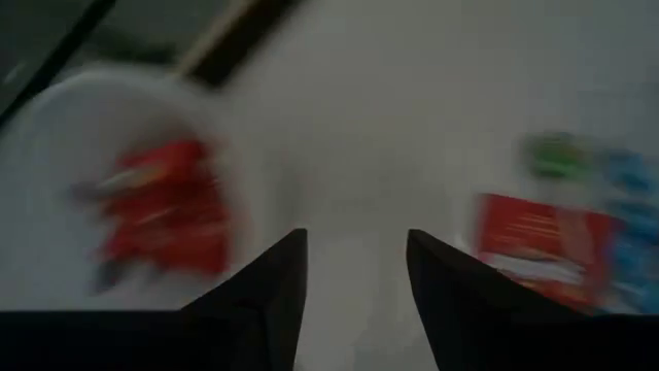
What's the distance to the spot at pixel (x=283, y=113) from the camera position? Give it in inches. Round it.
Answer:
That's 11 in.
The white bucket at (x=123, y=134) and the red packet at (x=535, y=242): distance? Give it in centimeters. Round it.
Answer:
My estimate is 29 cm.
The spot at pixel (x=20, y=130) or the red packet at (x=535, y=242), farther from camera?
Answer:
That's the red packet at (x=535, y=242).
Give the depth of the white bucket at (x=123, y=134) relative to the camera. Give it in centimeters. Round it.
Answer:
Looks like 21 cm.
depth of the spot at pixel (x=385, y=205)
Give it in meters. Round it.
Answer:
I'd estimate 0.26 m.
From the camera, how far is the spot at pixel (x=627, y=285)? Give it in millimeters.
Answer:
Roughly 218 mm from the viewpoint.
